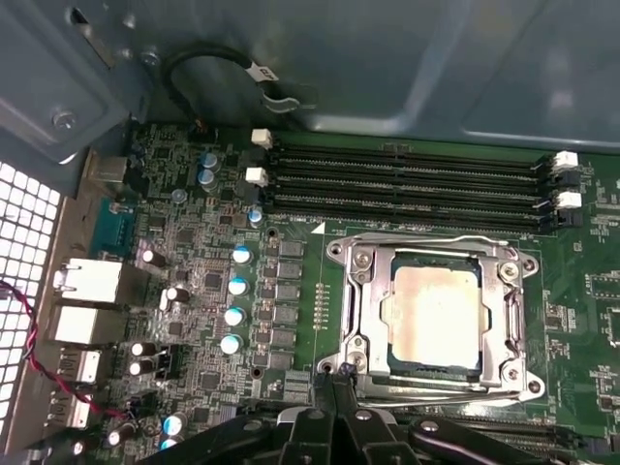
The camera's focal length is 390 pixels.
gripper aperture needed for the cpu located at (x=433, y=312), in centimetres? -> Somewhere near 4.5 centimetres.
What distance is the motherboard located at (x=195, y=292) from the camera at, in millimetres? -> About 187 millimetres.
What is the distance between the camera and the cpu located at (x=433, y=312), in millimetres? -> Looks like 175 millimetres.
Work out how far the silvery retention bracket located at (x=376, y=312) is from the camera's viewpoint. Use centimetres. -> It's about 17.7 centimetres away.
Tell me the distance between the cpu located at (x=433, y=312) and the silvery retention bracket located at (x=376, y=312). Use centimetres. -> I'd say 2.6 centimetres.
